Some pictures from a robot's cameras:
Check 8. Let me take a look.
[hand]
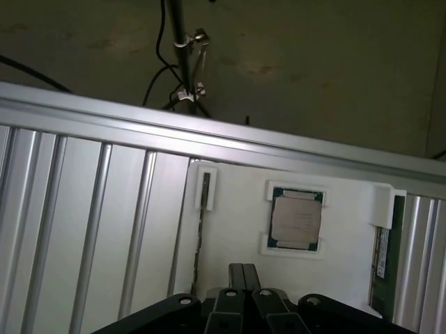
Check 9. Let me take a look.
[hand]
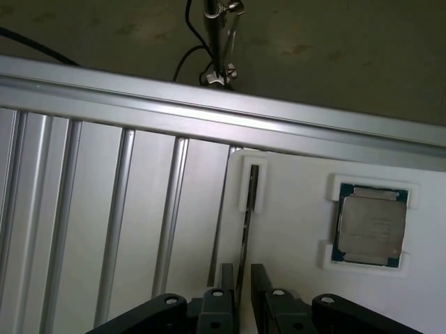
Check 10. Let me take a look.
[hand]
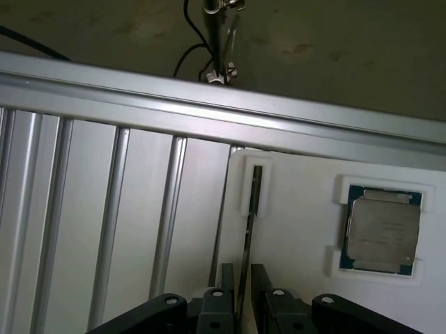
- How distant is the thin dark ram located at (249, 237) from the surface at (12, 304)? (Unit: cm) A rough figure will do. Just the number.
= 17
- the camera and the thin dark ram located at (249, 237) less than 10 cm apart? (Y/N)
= N.
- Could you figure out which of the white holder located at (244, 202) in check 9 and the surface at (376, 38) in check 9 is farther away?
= surface at (376, 38) in check 9
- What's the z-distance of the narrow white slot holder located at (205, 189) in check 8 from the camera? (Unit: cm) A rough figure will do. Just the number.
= 22
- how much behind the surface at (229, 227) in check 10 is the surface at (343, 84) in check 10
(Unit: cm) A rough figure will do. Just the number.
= 85
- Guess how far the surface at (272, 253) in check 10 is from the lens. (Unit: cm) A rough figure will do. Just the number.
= 18
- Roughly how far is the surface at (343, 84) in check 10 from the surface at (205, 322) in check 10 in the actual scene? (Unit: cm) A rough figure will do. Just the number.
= 112
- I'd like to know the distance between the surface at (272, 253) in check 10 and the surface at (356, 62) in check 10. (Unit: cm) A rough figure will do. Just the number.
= 109
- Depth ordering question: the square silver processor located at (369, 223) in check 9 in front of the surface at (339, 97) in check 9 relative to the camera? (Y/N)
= Y.
